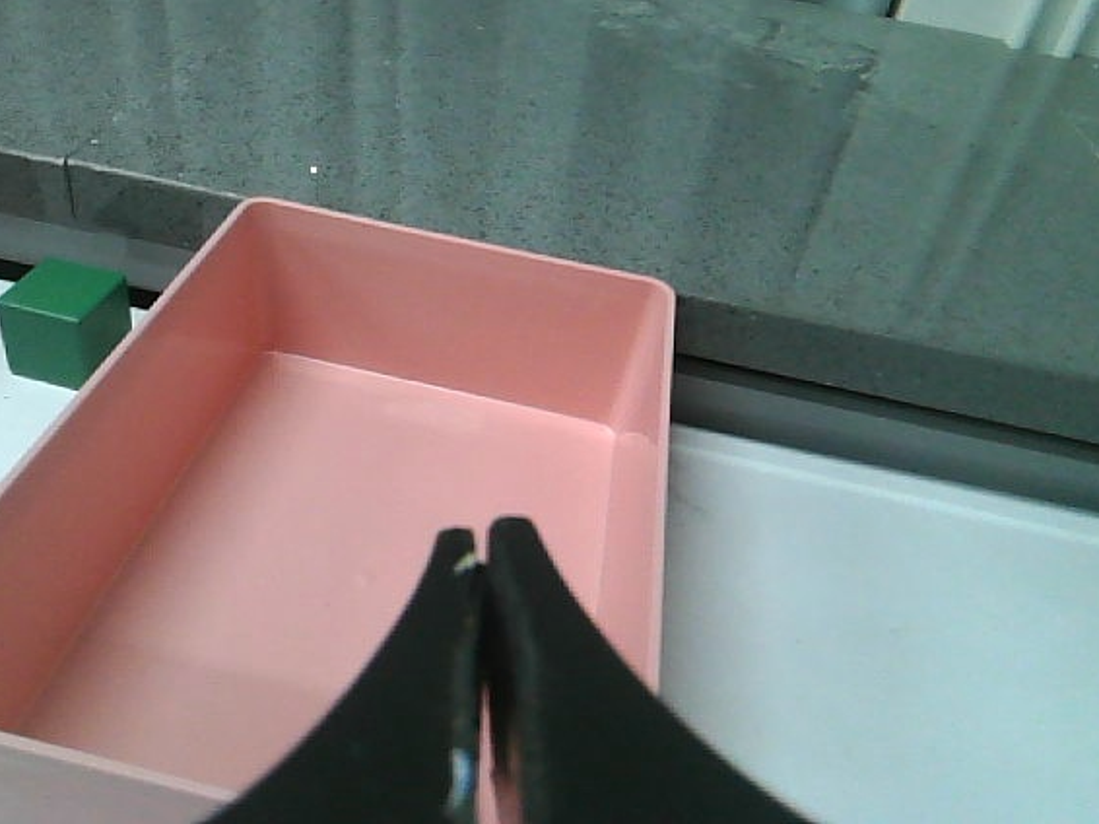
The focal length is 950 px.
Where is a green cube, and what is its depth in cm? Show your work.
Location: (65, 317)
Edge pixels: (48, 382), (74, 263)
Apparent span = √((74 - 48)² + (382 - 263)²) = 122 px
True span ≈ 6.7 cm
Depth = focal length · true span / apparent span = 950 · 6.7 / 122 = 52.2 cm
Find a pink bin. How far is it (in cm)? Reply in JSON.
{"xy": [344, 387], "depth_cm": 54.5}
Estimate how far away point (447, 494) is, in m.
0.487
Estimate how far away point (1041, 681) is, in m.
0.443
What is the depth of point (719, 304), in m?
0.503
